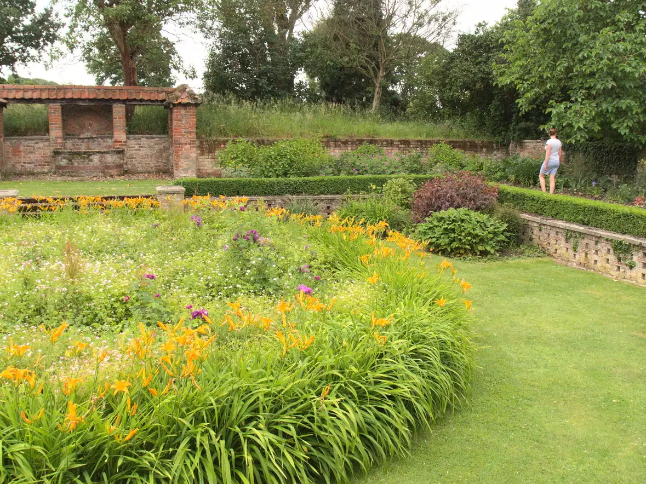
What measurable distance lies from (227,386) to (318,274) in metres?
2.48

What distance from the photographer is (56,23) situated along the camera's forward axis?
23.5 metres

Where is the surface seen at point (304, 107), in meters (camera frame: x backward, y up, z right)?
(-18.20, 4.12, -0.55)

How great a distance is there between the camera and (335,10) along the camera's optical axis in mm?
20590

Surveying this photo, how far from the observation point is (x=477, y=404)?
3.92 meters

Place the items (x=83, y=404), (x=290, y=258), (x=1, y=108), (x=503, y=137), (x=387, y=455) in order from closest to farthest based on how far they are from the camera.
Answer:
(x=83, y=404)
(x=387, y=455)
(x=290, y=258)
(x=1, y=108)
(x=503, y=137)

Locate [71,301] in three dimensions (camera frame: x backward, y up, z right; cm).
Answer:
(-428, -42, -179)

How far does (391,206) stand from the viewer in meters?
9.86

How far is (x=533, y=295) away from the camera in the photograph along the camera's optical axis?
6583 mm

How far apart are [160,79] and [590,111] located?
16743 millimetres

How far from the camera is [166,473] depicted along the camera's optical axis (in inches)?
103

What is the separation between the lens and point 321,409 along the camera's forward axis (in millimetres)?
3020

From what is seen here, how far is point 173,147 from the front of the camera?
15.0 metres

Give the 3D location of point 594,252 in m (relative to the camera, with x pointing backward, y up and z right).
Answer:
(-8.04, -0.14, 3.69)

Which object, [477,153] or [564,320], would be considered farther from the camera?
[477,153]

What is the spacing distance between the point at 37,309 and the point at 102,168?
40.6ft

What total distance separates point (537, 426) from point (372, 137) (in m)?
13.4

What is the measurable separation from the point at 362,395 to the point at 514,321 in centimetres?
286

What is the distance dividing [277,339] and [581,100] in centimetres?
990

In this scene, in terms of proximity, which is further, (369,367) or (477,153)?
(477,153)

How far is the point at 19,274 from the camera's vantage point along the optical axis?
456 cm

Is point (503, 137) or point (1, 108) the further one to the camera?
point (503, 137)

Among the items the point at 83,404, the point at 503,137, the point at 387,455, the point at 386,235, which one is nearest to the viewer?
the point at 83,404
